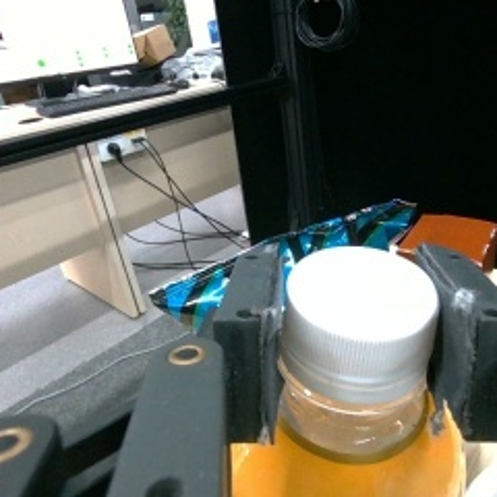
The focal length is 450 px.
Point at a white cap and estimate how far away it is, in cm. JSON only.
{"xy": [359, 322], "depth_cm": 7.8}
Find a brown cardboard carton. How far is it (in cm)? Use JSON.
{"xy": [152, 40], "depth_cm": 177.4}
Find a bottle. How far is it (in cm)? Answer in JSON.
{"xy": [359, 446], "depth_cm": 8.3}
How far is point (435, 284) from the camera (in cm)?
9.2
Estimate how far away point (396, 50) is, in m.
1.184
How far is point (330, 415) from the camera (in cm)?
8.2
